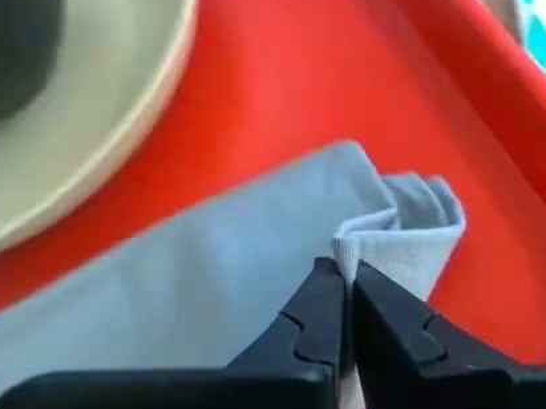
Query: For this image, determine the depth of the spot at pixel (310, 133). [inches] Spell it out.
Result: Eight inches.
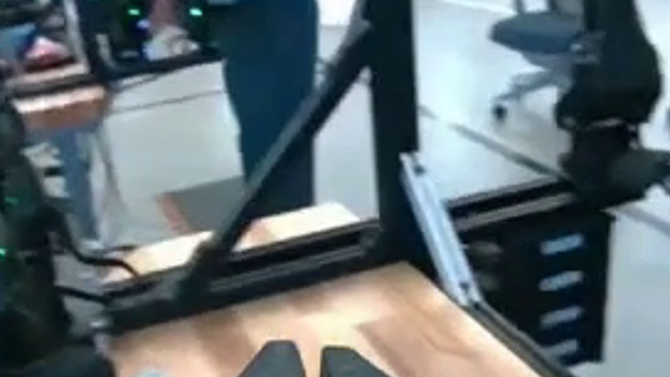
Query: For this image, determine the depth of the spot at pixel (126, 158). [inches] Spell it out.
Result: One hundred forty-five inches.
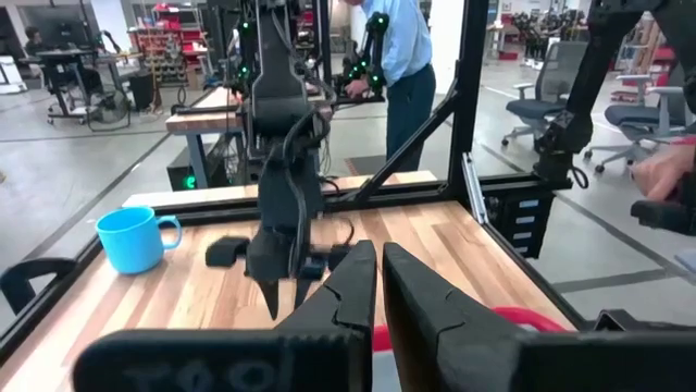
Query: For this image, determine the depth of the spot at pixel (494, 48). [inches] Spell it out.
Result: One hundred ninety inches.
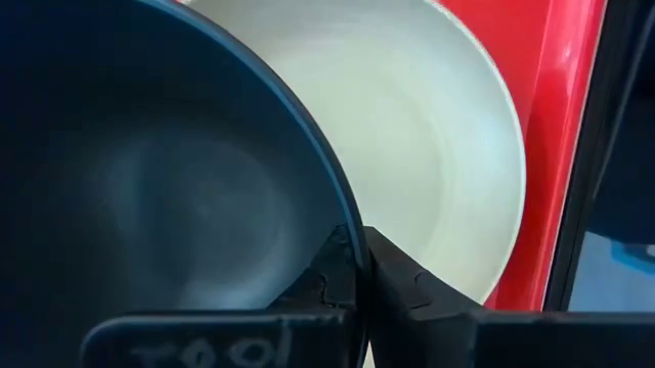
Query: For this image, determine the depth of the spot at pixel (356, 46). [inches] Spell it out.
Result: Eight inches.
